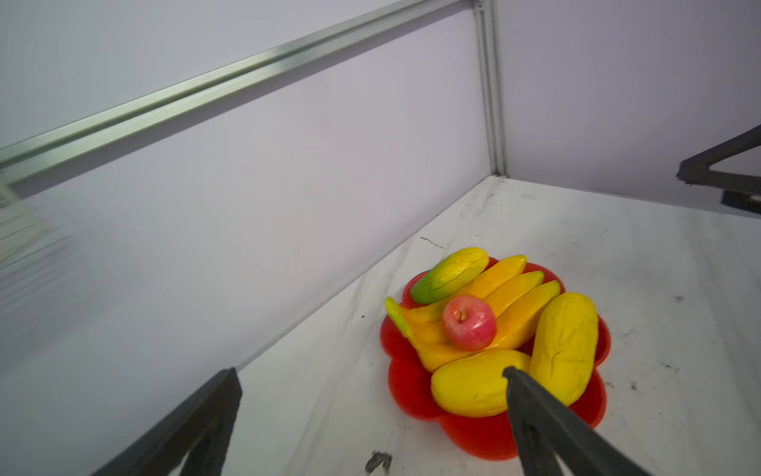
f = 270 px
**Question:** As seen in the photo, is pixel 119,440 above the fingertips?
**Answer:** no

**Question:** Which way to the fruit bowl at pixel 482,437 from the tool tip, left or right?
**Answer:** right

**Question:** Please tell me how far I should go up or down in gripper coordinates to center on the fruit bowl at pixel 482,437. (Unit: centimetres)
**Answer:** 18.9 down

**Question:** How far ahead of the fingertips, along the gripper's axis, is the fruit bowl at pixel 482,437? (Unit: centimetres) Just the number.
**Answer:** 8.5

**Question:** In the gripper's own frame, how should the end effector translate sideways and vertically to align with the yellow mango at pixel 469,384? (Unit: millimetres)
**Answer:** 101 to the right, then 167 down

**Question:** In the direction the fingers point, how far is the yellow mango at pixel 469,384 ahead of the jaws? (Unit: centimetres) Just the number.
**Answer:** 12.2

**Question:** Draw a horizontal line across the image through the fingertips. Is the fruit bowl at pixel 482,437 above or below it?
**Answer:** below

